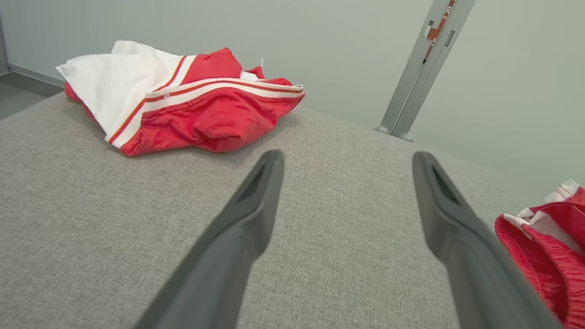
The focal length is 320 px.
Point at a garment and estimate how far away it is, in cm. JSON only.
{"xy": [166, 100], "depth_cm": 28.1}
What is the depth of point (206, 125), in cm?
28.0
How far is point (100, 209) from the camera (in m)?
0.224
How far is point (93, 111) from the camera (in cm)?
27.5
